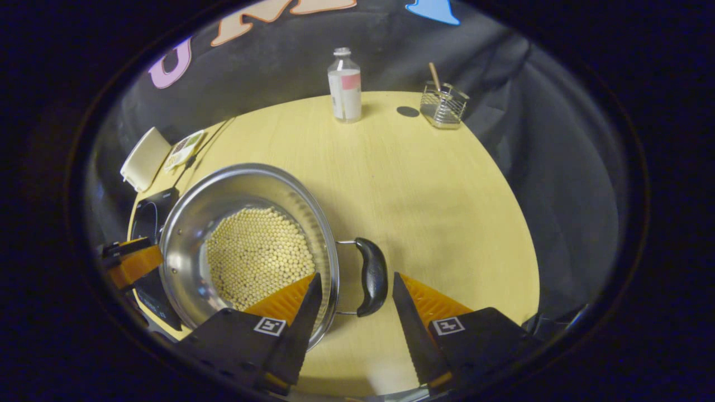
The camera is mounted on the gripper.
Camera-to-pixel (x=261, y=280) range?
192 mm
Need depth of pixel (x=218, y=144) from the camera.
325 mm
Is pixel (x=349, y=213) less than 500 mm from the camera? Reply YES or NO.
YES
